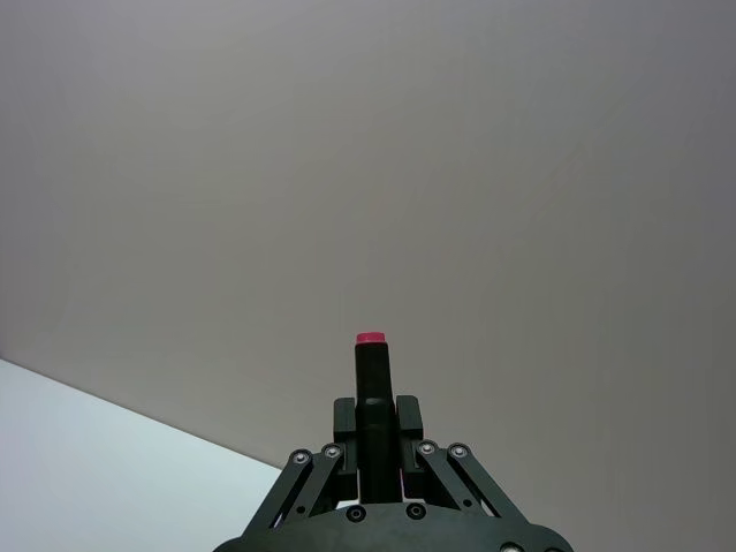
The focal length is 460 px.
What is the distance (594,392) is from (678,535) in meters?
0.12

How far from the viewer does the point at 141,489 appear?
1.504 feet

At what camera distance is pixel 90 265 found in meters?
0.58

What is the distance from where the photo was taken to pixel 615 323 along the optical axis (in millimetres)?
328

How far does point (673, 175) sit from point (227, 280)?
1.319 ft

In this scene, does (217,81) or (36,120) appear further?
(36,120)

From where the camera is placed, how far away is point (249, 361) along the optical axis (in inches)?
19.42

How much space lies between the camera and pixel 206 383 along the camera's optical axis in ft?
1.74

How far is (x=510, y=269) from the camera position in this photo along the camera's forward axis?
0.35 meters

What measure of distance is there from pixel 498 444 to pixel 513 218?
0.19 metres

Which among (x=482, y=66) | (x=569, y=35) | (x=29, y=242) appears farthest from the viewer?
(x=29, y=242)

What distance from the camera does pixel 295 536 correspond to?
0.313 ft

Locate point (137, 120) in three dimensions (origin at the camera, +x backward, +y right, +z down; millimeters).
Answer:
(-490, -251, -170)

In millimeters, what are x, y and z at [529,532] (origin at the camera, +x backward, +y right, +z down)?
(-95, 34, 54)

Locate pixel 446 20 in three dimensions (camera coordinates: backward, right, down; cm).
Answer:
(-33.5, 5.8, -19.0)

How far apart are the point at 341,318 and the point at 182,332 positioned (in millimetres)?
218

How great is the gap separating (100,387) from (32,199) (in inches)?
10.75

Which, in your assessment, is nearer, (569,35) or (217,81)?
(569,35)

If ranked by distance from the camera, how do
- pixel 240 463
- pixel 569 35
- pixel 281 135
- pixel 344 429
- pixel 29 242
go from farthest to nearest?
pixel 29 242 > pixel 240 463 > pixel 281 135 > pixel 569 35 > pixel 344 429

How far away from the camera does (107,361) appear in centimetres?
60.9

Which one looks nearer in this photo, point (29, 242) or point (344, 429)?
point (344, 429)

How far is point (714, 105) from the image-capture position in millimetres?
278

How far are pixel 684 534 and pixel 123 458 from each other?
0.54m
